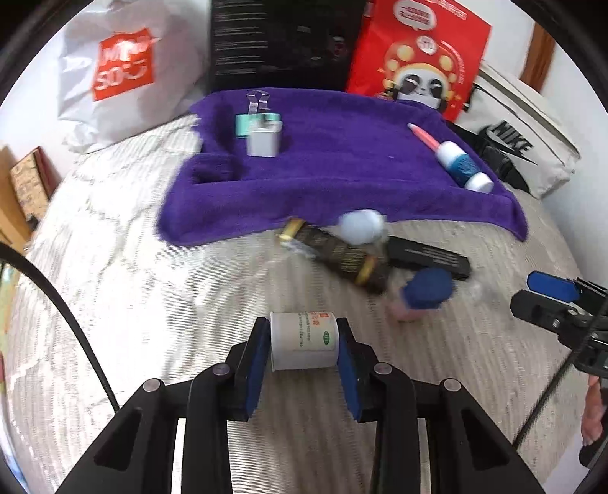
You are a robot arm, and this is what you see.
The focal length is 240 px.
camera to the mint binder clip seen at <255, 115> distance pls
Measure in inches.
8.7 in
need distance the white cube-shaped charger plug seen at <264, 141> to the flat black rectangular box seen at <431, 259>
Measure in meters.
0.171 m
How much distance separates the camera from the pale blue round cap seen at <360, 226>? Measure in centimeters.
15.2 cm
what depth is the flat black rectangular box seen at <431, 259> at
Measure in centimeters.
15.5 cm
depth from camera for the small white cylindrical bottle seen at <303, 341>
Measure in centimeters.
9.4 cm
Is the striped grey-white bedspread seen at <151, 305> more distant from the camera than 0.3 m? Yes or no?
No
